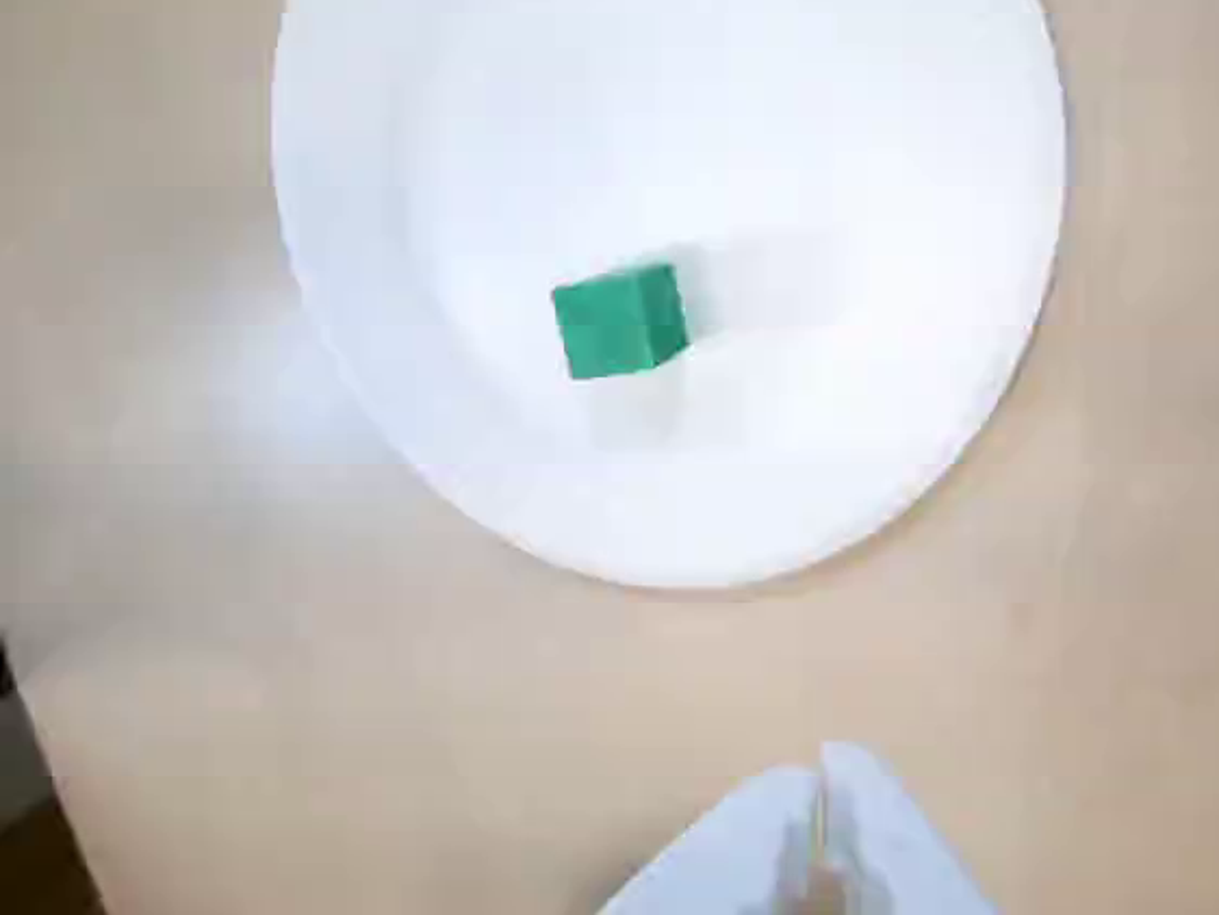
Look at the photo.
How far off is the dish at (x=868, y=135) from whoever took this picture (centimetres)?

16.1 cm

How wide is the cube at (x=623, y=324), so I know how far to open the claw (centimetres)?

3.1 cm

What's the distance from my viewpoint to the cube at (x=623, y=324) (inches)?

7.0 in

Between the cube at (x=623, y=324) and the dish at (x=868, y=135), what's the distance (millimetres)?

67 mm

